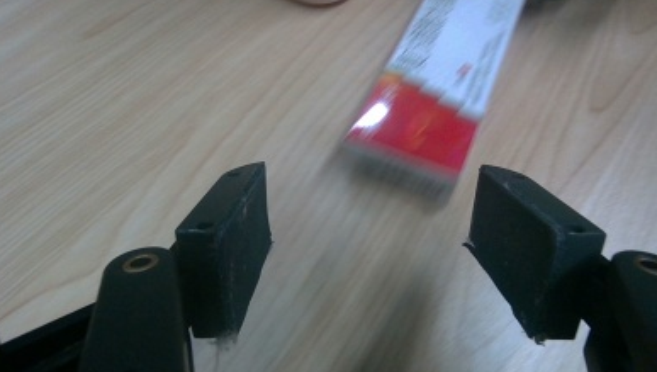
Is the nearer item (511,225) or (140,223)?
(511,225)

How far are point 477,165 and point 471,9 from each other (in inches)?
2.64

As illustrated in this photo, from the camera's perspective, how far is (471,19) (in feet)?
0.489

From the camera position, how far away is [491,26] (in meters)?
0.147

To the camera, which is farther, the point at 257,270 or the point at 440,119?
the point at 440,119

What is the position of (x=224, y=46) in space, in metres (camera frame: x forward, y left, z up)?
(0.183, 0.051, 0.069)

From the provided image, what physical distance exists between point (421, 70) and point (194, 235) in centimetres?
10.4

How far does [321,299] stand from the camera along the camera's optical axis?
124 millimetres

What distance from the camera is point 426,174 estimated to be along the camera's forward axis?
0.469ft

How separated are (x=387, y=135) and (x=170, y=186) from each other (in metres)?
0.087

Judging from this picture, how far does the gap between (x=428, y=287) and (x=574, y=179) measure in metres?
0.073

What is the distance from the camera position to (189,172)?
0.492 feet

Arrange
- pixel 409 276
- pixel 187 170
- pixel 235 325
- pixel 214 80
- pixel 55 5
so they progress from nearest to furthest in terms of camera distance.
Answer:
pixel 235 325 < pixel 409 276 < pixel 187 170 < pixel 214 80 < pixel 55 5

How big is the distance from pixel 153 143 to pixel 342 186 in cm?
8.3

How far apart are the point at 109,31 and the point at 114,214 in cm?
10.9

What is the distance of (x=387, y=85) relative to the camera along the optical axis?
0.136 m

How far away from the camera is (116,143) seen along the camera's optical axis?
159 millimetres

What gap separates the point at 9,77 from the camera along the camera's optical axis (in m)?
0.181

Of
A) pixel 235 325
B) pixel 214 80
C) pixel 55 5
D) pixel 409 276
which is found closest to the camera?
pixel 235 325

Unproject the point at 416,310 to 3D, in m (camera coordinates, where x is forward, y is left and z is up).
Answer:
(0.120, -0.029, -0.040)

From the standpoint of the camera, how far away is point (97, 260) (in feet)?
0.443

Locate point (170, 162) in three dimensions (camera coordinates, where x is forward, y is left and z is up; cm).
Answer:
(15.3, 6.5, 1.0)

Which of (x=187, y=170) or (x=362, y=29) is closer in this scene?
(x=187, y=170)
